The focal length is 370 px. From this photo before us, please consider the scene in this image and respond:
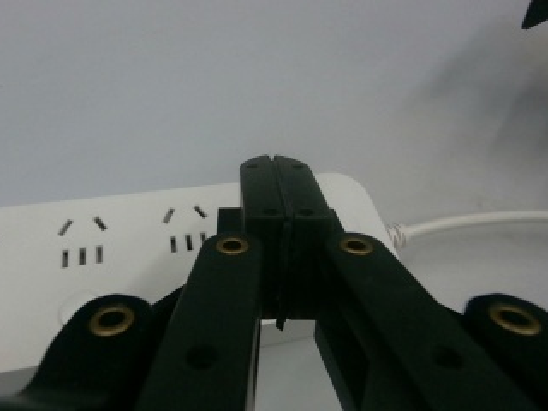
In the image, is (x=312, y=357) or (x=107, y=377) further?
(x=312, y=357)

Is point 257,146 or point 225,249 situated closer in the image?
point 225,249

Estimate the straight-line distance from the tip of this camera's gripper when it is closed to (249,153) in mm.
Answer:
123

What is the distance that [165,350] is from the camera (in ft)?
0.164

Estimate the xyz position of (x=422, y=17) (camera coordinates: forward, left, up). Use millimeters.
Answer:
(360, -139, 177)

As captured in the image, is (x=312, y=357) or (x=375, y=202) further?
(x=375, y=202)

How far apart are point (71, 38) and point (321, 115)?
195mm

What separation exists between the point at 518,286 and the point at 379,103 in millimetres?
146

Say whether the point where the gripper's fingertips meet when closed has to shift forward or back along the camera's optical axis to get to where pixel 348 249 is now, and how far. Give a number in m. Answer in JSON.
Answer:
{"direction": "back", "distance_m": 0.036}

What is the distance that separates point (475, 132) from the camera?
0.272m

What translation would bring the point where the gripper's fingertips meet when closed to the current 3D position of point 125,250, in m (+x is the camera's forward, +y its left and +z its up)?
(0.039, 0.056, -0.023)

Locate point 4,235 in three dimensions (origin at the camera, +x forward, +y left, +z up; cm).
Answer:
(14.1, 10.9, -1.2)

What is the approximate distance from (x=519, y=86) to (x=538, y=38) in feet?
0.307

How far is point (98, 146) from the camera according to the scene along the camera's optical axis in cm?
21.2

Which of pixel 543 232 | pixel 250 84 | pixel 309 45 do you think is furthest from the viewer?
pixel 309 45

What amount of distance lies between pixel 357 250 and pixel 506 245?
18.6 cm

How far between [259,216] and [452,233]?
174 millimetres

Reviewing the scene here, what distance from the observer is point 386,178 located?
0.233 m

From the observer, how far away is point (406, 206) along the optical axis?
22.3cm

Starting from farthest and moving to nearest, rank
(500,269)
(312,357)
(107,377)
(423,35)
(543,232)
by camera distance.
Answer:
1. (423,35)
2. (543,232)
3. (500,269)
4. (312,357)
5. (107,377)

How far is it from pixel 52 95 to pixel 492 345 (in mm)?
264

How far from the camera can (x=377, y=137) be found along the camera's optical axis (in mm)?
253

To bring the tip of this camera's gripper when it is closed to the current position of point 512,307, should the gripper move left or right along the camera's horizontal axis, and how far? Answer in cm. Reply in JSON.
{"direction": "right", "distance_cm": 4.2}

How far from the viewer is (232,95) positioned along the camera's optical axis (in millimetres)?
256

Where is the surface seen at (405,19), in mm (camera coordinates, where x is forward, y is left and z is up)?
(353, -120, 172)

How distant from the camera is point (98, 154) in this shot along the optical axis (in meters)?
0.209

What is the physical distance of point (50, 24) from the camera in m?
0.273
